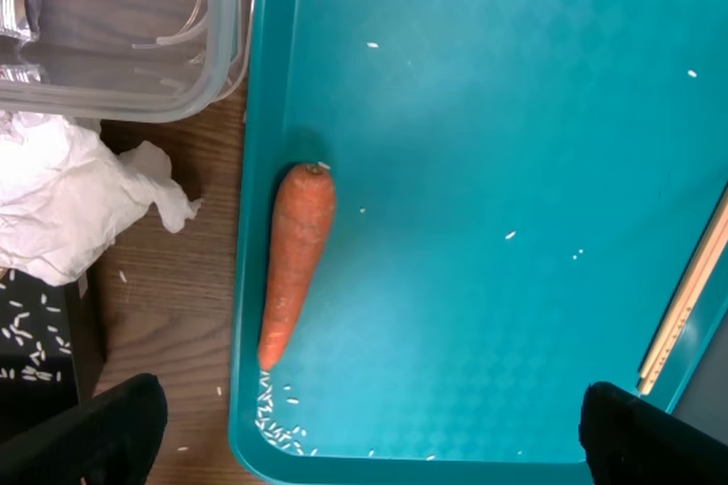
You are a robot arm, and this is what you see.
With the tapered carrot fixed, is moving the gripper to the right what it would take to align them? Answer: no
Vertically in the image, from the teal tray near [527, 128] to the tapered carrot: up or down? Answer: down
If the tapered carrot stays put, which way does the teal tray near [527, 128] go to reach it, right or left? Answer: left
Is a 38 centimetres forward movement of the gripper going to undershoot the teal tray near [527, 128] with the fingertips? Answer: no
